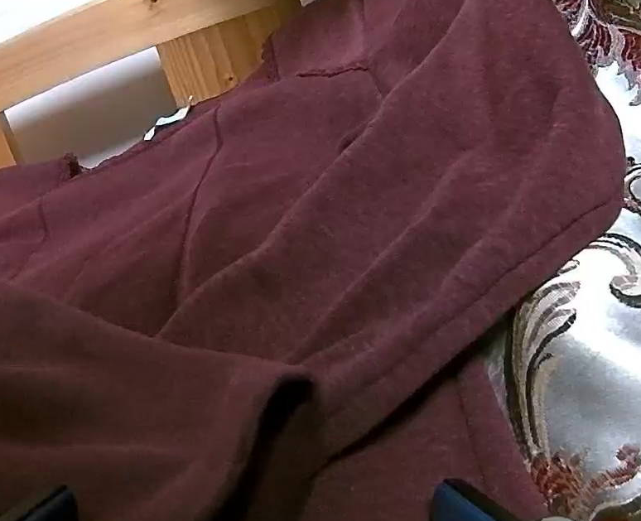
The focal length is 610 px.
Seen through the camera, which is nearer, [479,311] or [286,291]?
[479,311]

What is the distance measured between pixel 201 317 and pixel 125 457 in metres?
0.07

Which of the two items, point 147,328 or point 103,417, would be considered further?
point 147,328

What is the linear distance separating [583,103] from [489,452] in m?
0.12

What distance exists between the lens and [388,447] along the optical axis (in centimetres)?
16.4

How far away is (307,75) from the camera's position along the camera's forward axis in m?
0.31

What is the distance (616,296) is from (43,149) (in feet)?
1.56

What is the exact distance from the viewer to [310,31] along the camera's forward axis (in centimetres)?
36.5

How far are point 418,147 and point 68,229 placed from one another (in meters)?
0.23

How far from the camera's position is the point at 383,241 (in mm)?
227

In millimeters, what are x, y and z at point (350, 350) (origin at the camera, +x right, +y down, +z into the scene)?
(10, 28, 191)

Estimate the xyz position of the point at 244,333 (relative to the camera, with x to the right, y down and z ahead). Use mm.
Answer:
(-27, 26, 215)

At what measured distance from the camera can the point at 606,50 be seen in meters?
0.23

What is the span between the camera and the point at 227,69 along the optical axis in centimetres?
47.3

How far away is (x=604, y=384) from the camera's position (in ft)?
0.46

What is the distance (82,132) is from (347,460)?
427mm

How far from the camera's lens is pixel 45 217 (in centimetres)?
37.3

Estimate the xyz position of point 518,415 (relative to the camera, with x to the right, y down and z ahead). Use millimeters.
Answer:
(56, 41, 160)

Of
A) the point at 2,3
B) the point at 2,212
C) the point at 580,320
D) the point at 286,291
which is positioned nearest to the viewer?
the point at 580,320

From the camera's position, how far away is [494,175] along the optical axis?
208mm

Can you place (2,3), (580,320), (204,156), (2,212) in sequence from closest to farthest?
(580,320)
(204,156)
(2,212)
(2,3)

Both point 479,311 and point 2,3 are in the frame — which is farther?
point 2,3

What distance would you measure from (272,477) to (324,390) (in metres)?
0.03
